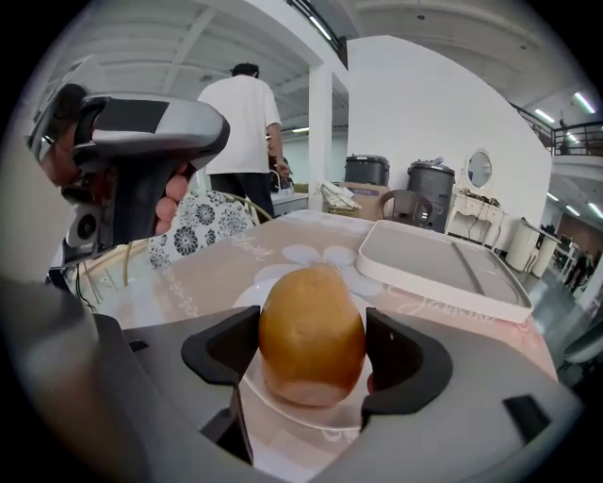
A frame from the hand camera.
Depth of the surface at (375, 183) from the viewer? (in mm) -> 1524 mm
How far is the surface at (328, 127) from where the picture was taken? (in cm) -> 149.6 cm
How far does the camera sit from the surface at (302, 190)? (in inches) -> 182.0 in
